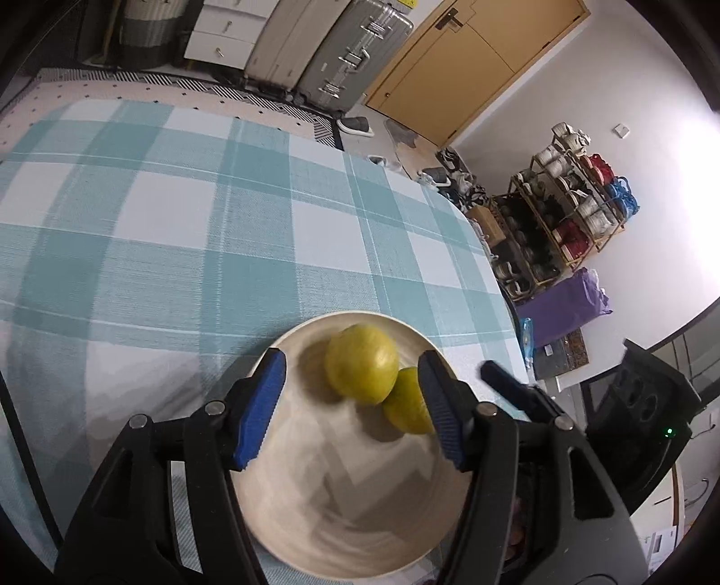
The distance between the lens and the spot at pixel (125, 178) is 16 cm.
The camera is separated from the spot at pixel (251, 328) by 18 cm.
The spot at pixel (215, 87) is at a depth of 104 cm.
